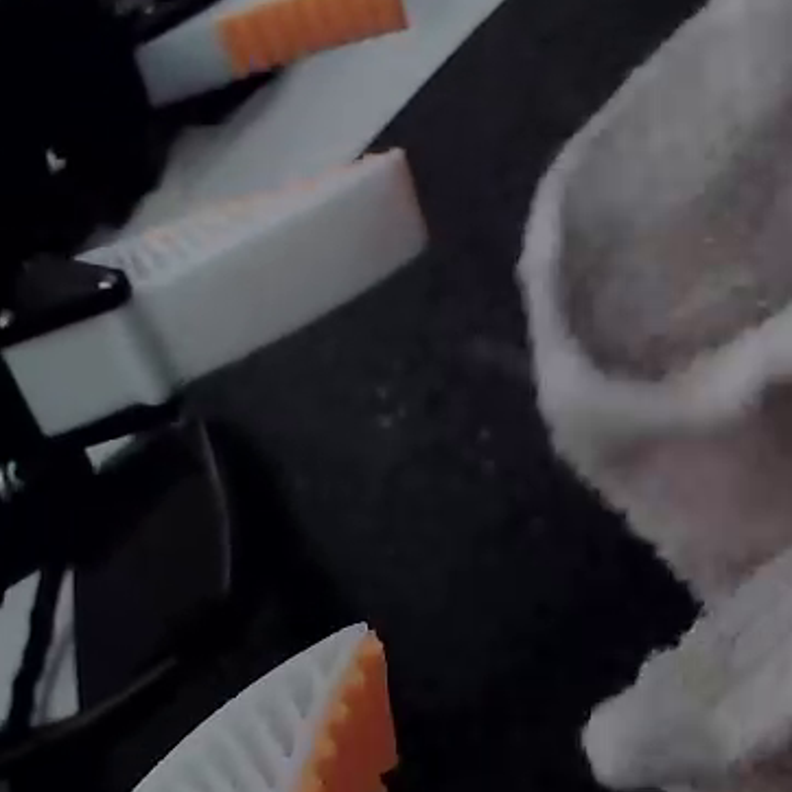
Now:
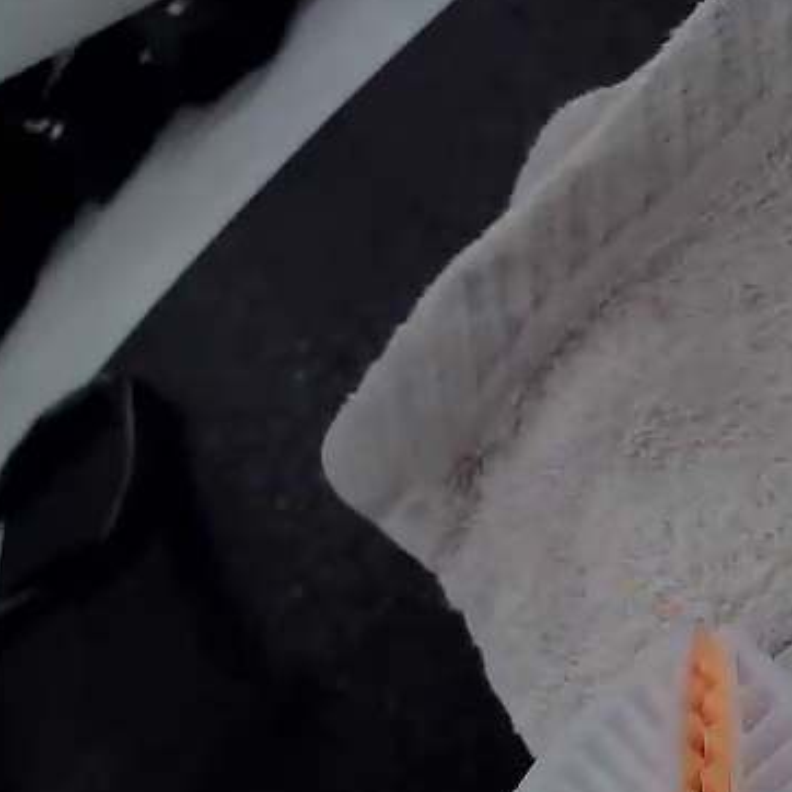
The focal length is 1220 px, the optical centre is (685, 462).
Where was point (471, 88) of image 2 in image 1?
[519, 125]
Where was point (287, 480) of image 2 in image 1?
[396, 527]
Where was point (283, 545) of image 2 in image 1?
[404, 592]
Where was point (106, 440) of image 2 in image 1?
[182, 486]
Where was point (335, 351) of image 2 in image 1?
[424, 397]
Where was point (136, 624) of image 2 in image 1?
[251, 671]
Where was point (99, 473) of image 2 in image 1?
[180, 519]
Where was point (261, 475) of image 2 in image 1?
[366, 522]
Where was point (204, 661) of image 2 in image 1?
hidden
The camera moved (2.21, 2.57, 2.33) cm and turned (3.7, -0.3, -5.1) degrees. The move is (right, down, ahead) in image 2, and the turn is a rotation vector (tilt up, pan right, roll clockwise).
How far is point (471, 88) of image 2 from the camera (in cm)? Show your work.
Same point in image 1: (519, 125)
Lens distortion: too large to triangulate
Depth: about 33.2 cm
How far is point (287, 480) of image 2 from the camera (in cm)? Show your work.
Same point in image 1: (396, 527)
Lens distortion: too large to triangulate
Depth: about 28.6 cm
